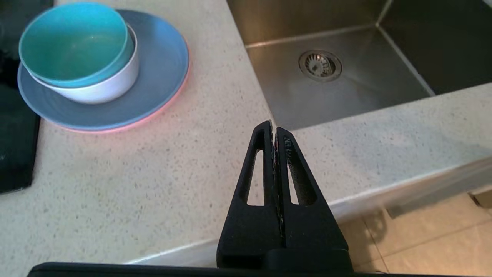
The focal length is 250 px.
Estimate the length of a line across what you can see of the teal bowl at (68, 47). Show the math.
Actual size ≈ 12.3 cm
Endpoints: (25, 66), (125, 24)
Size in pixels = sqrt((125 - 25)^2 + (66 - 24)^2) = 108 px
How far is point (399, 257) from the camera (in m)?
0.975
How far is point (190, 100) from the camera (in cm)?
34.4
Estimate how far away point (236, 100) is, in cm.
34.5
